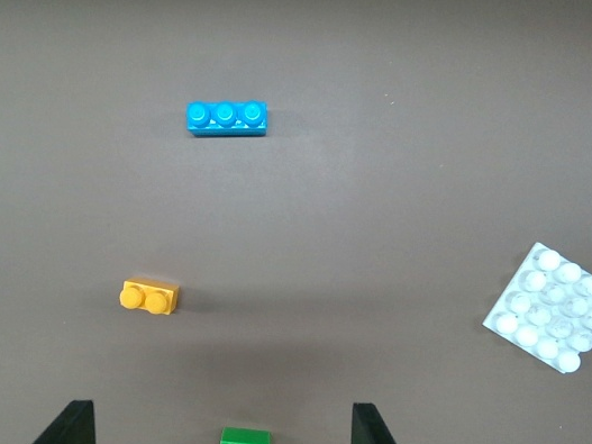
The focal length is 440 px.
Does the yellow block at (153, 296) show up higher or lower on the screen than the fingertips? Higher
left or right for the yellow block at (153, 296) Left
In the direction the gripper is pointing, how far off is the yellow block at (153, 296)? 359 millimetres
